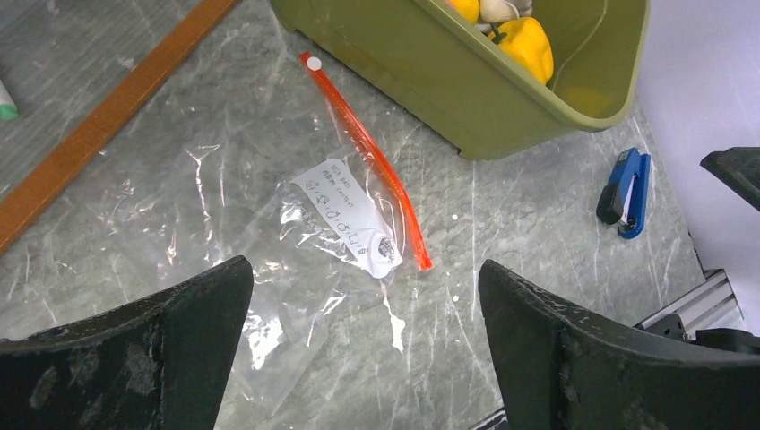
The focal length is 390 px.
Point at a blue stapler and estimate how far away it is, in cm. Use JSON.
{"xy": [621, 210], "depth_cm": 55.8}
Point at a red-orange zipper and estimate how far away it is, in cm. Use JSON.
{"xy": [357, 132], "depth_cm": 42.5}
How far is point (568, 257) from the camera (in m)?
0.531
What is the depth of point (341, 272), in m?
0.388
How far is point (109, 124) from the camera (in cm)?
30.7
